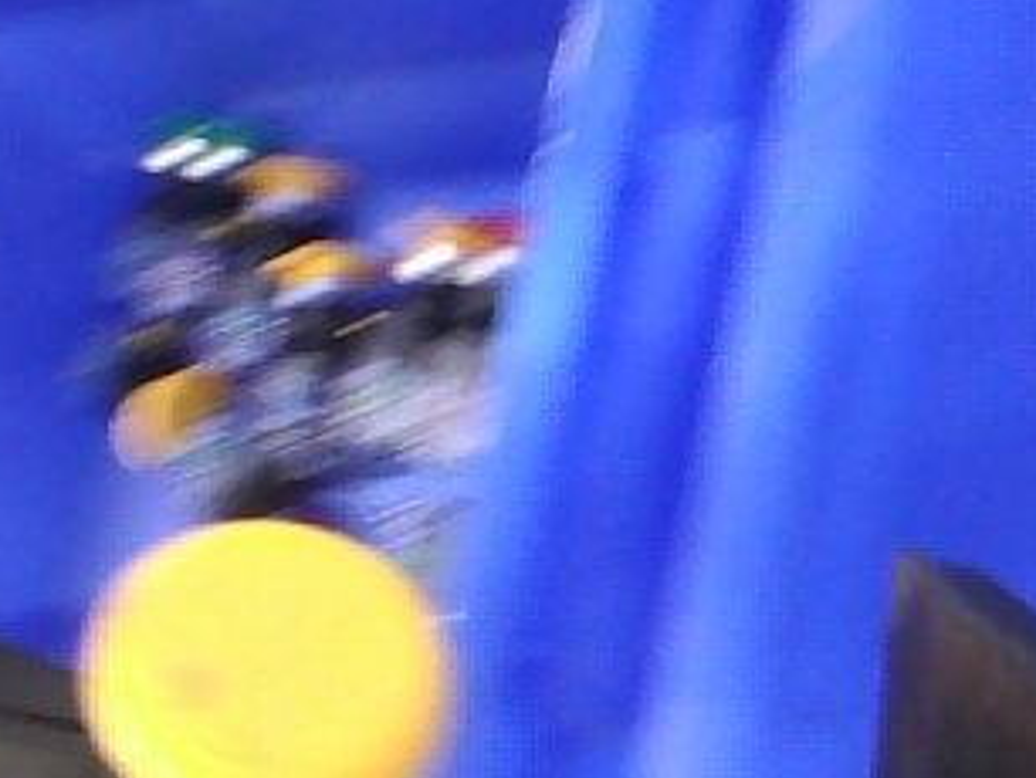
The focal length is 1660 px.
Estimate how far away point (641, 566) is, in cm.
27.1
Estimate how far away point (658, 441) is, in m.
0.27
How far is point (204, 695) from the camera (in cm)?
17.7
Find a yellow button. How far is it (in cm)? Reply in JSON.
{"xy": [262, 661], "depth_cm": 18.1}
